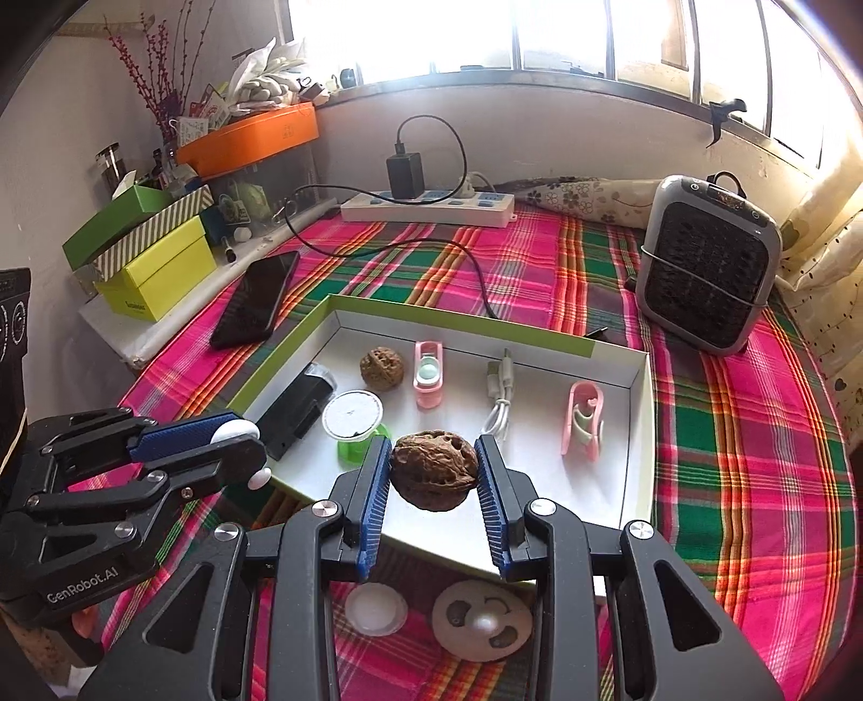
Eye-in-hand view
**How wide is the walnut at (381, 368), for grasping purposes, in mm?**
About 29 millimetres.

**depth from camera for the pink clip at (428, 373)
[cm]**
About 20.2 centimetres.

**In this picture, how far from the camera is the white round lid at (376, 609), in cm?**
About 11.6 centimetres.

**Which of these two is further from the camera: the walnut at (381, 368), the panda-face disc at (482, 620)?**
The walnut.

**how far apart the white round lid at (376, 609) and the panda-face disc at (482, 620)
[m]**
About 0.047 metres.

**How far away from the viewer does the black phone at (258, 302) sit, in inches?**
About 12.4 inches.

